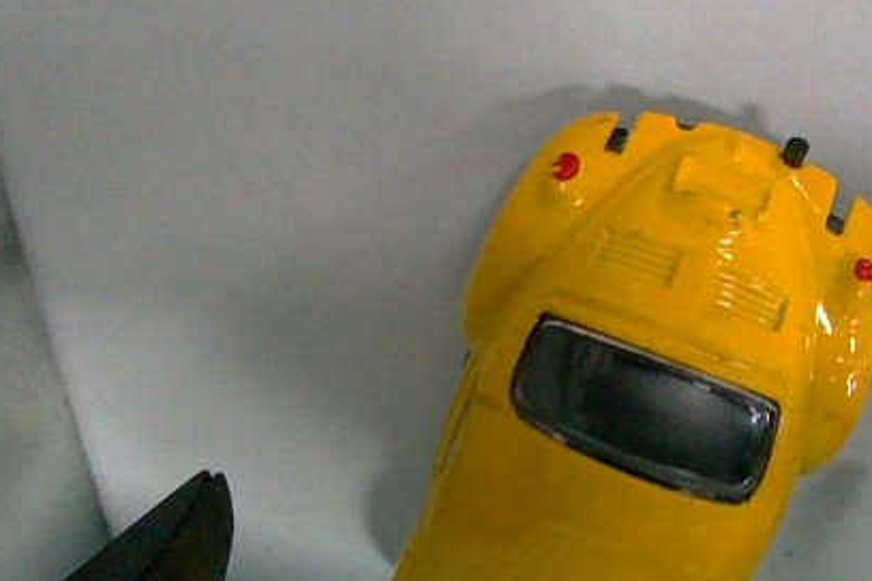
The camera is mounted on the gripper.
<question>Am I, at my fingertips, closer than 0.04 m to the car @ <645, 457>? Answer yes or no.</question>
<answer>yes</answer>
